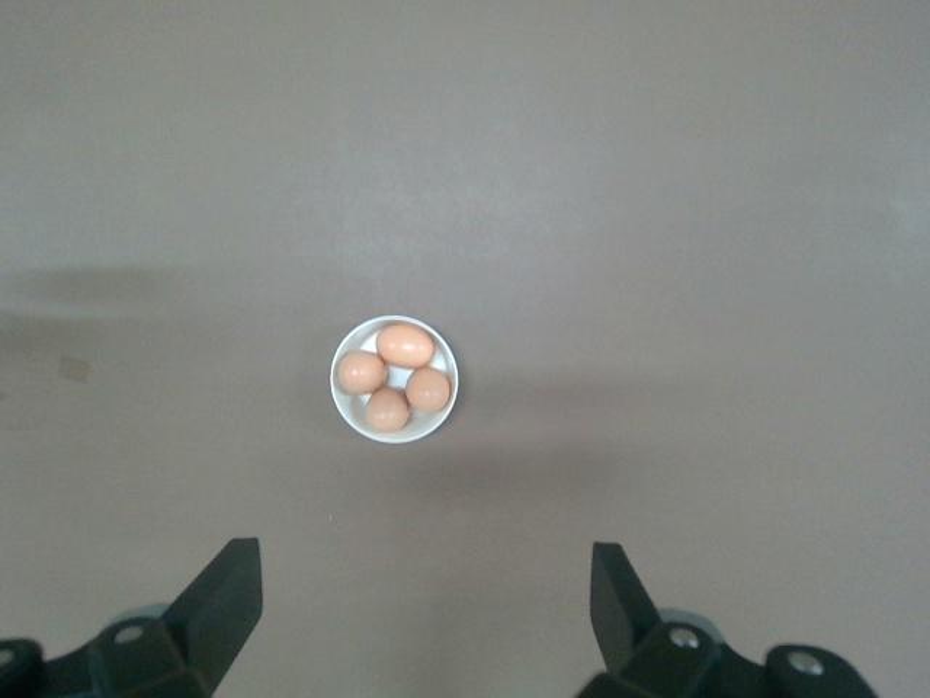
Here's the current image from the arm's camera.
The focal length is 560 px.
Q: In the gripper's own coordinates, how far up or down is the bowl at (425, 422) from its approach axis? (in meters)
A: down: 0.052
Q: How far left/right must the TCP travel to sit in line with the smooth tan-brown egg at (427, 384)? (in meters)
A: left: 0.024
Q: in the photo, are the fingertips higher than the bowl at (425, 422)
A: no
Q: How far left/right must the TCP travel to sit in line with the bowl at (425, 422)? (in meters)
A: left: 0.027
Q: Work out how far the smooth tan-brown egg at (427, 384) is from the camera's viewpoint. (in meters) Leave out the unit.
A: 0.525
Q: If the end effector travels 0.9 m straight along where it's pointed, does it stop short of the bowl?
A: no
